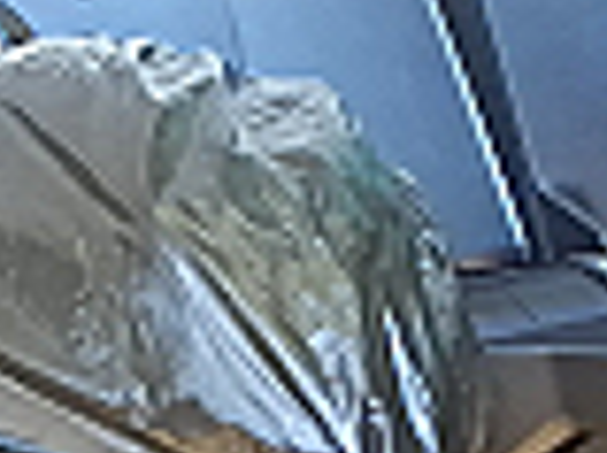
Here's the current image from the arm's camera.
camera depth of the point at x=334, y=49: 0.538 metres.
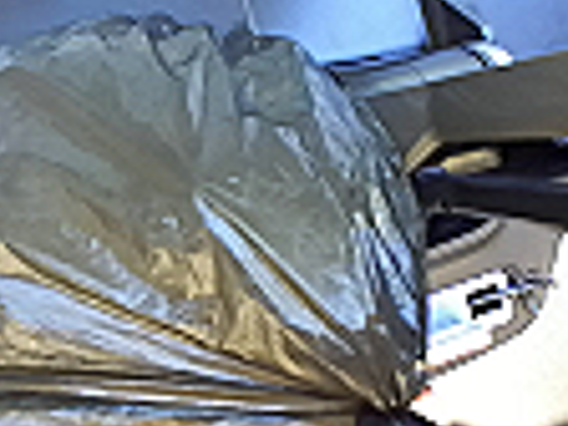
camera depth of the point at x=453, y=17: 0.458 metres.
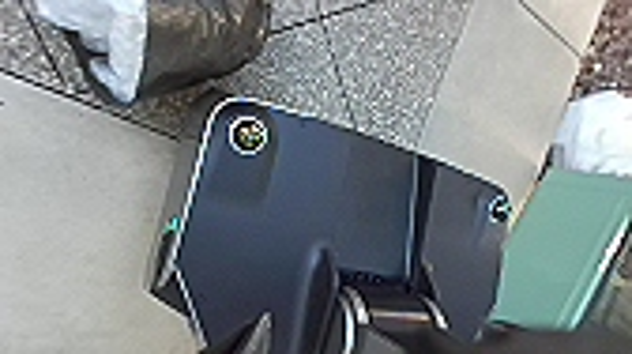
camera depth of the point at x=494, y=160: 1.139 metres.
